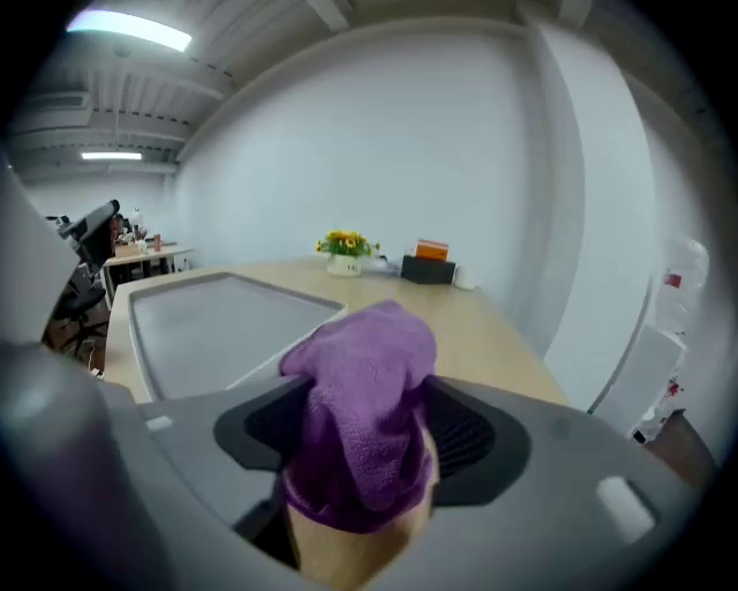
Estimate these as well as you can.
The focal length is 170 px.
Of the two, the spot at <497, 289> and the spot at <313, 276>, which is closest to the camera?
=> I'd say the spot at <313, 276>.
For this image, determine the depth of the tray at pixel <220, 324>.
=> Close to 7.7 inches.
